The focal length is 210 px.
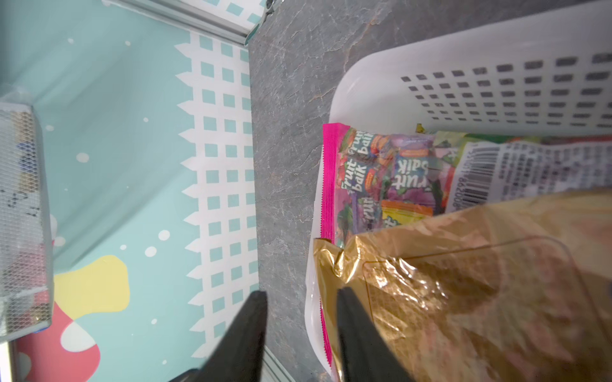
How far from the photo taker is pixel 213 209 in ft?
1.738

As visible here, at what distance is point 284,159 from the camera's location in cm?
42.3

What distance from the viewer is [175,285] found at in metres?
0.481

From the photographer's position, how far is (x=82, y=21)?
14.92 inches

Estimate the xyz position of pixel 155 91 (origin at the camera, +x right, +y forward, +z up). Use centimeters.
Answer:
(-30.7, 45.1, 18.4)

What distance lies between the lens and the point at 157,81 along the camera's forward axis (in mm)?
452

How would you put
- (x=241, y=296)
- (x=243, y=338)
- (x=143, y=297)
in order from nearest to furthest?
(x=243, y=338)
(x=143, y=297)
(x=241, y=296)

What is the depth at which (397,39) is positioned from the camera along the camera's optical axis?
0.792ft

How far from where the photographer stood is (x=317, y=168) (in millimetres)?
353

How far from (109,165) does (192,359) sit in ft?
1.456

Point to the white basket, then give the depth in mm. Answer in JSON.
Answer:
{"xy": [381, 65], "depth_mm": 155}

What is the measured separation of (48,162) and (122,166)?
96 mm

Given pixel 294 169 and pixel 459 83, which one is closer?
pixel 459 83

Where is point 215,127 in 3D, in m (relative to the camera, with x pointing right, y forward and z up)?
(-0.211, 0.531, 0.133)

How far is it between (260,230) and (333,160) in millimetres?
374

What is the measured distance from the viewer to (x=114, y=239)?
41.2 cm

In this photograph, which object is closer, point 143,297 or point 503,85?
point 503,85

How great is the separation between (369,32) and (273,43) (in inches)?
9.32
